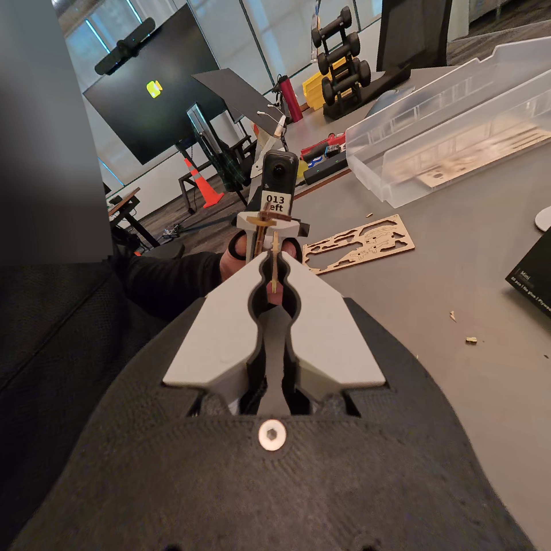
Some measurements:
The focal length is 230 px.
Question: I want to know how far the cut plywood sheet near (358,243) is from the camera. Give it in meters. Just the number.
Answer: 0.376

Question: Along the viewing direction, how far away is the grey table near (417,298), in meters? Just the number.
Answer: 0.263

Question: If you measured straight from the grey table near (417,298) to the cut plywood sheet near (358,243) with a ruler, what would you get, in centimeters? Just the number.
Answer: 14.0

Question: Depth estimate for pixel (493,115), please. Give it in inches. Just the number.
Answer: 11.9

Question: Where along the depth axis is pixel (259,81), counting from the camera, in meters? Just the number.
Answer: 4.016

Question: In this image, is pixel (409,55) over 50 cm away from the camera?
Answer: yep

